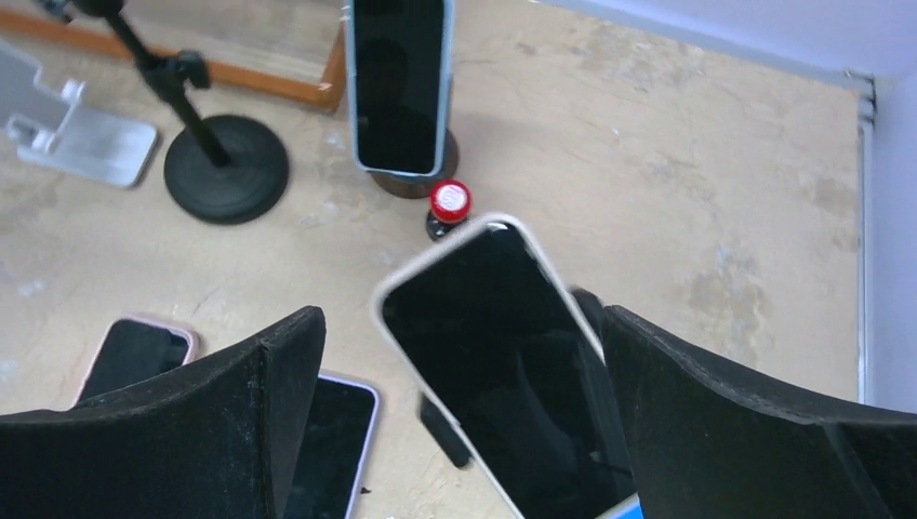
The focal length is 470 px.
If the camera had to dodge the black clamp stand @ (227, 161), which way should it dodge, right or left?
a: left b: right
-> b
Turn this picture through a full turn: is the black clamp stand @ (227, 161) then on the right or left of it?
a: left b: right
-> a
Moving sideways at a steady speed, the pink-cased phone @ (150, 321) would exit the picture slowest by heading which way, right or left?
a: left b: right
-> b
